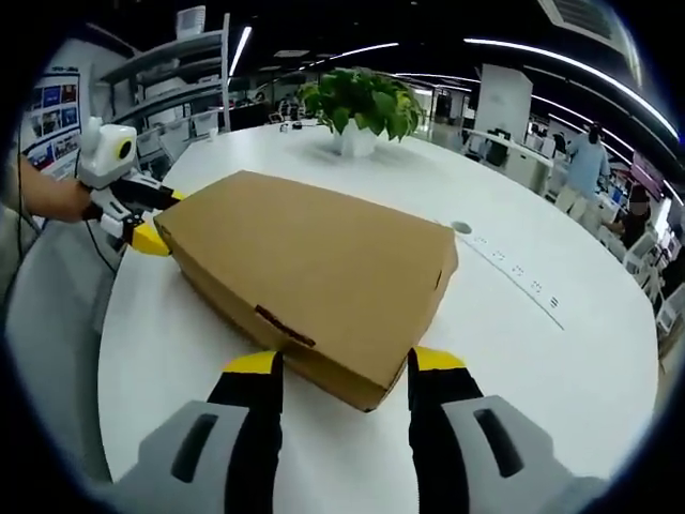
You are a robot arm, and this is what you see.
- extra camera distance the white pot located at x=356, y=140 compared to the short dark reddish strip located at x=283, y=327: 20.5 inches.
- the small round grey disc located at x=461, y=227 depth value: 14.2 inches.
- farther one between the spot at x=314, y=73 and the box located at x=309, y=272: The spot at x=314, y=73.
